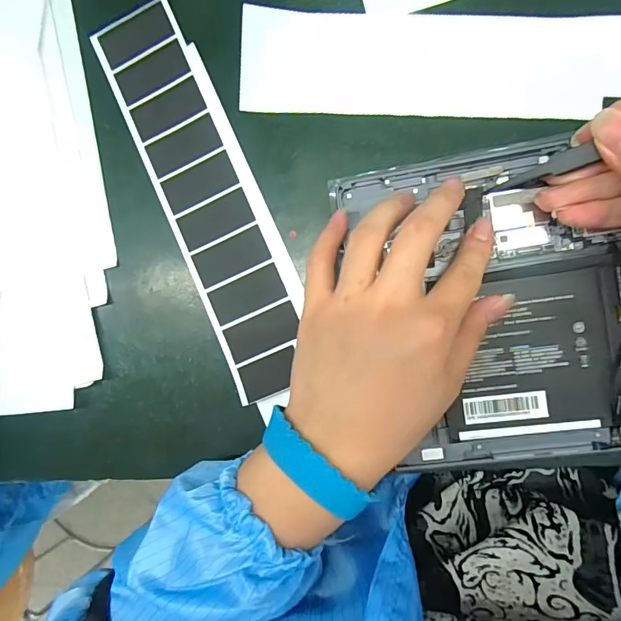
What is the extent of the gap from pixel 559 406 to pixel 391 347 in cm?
11.5

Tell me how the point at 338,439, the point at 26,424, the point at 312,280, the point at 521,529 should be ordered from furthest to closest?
1. the point at 26,424
2. the point at 521,529
3. the point at 312,280
4. the point at 338,439

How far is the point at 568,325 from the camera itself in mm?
242

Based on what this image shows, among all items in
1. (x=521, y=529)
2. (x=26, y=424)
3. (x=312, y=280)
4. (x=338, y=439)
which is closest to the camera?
(x=338, y=439)

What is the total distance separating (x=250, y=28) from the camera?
272 millimetres

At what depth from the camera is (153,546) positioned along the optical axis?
222 mm

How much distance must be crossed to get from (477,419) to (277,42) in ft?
0.83

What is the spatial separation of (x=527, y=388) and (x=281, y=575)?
0.16 m

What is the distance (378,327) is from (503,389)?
0.10 metres

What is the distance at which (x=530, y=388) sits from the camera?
245 mm

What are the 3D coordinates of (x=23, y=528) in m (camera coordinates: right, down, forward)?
(-0.399, 0.303, 0.600)

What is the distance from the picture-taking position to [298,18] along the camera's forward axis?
0.28m

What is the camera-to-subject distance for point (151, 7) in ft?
0.96

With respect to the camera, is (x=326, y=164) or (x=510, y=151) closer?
(x=510, y=151)

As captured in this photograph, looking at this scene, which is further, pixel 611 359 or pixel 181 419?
pixel 181 419

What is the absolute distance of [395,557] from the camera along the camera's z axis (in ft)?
0.73

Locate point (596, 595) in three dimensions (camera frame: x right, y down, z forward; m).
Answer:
(0.145, 0.144, 0.226)

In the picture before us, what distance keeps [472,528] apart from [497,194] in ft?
0.69

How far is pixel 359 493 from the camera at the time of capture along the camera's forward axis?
0.664 feet

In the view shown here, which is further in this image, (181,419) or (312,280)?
(181,419)

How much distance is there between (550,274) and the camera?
244mm

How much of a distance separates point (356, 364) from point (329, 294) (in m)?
0.04

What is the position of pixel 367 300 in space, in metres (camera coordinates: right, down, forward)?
(0.026, -0.004, 0.205)
